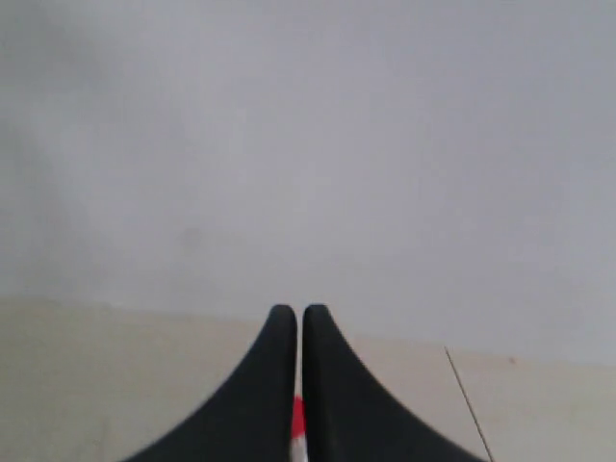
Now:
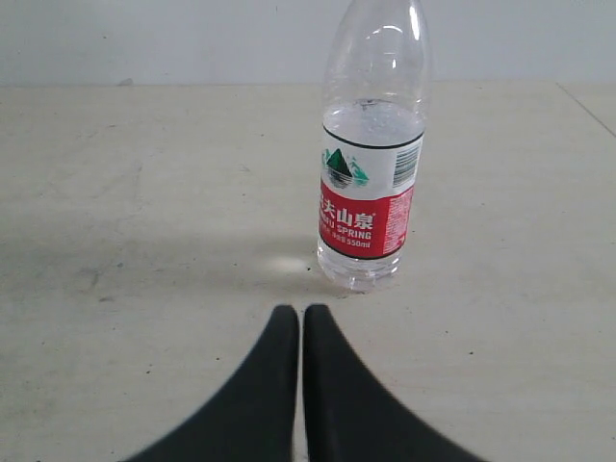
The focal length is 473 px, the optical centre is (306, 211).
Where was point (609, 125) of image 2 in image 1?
[471, 407]
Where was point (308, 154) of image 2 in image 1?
hidden
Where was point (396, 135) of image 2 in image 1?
out of view
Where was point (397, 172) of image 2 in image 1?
out of view
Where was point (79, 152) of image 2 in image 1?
[57, 400]
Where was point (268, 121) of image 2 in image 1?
[213, 373]
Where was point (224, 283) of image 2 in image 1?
out of view
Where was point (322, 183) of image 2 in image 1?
out of view
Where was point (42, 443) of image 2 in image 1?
out of view
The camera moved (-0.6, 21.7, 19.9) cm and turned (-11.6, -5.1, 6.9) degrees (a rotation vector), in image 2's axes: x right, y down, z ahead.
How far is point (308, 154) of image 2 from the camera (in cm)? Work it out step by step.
Match in image 1: hidden, so can't triangulate
Estimated depth ≈ 51.4 cm
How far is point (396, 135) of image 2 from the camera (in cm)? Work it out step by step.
Match in image 1: out of view, so can't triangulate
Estimated depth ≈ 27.5 cm
